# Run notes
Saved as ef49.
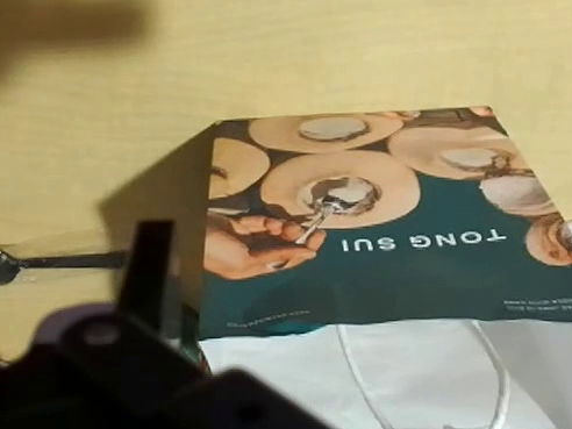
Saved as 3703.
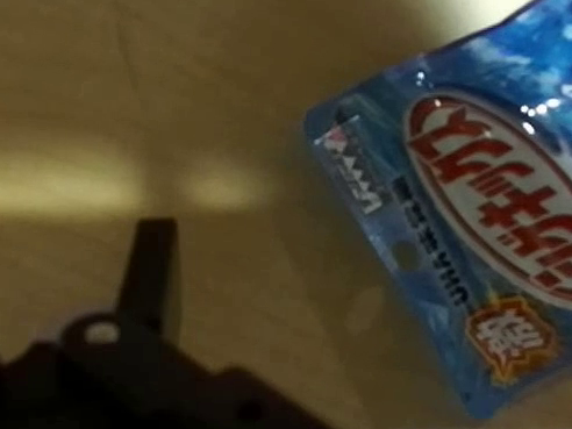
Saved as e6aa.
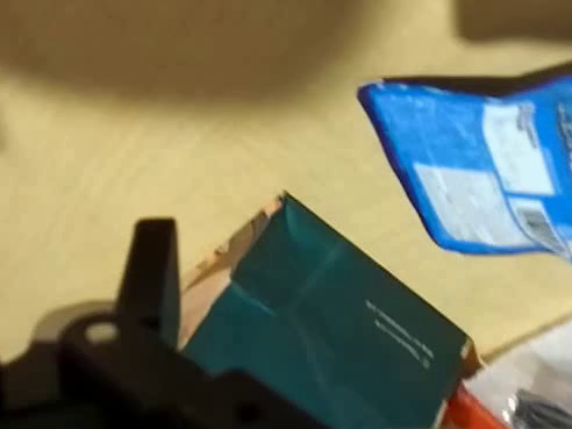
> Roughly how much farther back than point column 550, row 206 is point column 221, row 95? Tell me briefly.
About 6.1 centimeters.
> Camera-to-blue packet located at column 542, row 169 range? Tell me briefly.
Close to 28.5 centimeters.
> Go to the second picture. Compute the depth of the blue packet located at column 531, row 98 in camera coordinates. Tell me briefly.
Approximately 22.1 centimeters.
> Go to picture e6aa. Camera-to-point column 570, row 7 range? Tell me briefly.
Estimated at 25.7 centimeters.
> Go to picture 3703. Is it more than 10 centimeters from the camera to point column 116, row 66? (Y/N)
Y
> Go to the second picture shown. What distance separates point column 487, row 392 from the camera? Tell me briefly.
22.7 centimeters, roughly.
